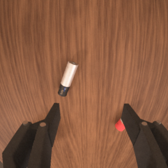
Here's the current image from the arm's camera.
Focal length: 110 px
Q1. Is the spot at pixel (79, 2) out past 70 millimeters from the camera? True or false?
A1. true

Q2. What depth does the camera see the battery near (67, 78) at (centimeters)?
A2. 19.1

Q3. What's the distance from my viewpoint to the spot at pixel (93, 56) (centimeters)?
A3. 19.5

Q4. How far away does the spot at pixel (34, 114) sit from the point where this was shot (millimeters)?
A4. 246

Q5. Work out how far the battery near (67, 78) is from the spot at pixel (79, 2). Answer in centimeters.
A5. 13.3

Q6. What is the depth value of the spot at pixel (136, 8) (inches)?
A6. 6.2

